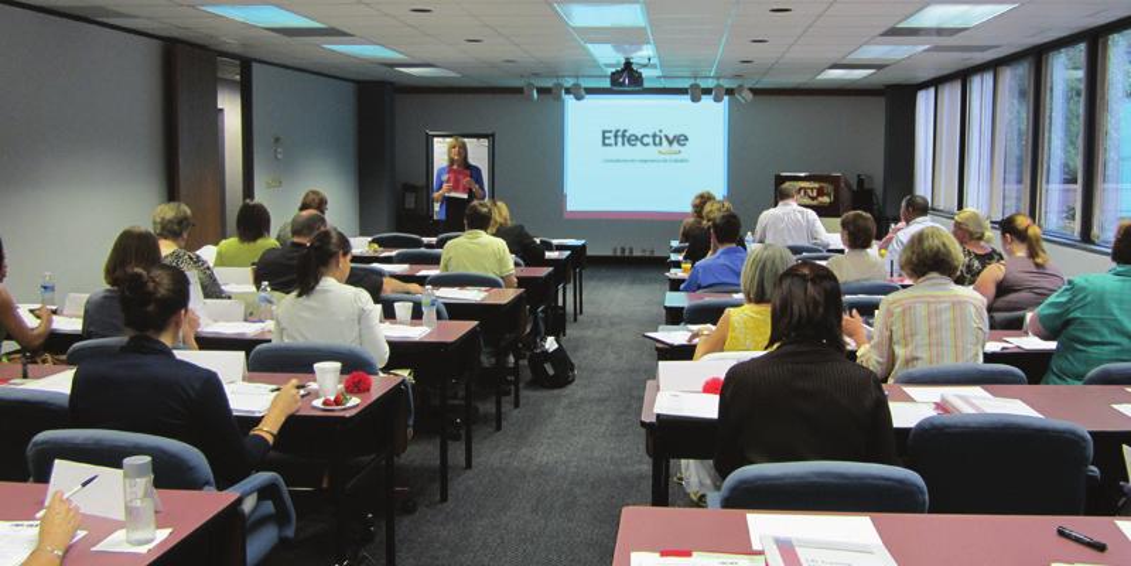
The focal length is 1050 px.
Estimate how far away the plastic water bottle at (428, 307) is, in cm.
531.2
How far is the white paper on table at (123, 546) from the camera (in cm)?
219.7
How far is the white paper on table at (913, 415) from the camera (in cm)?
329.7
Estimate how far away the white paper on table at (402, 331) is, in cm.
503.1
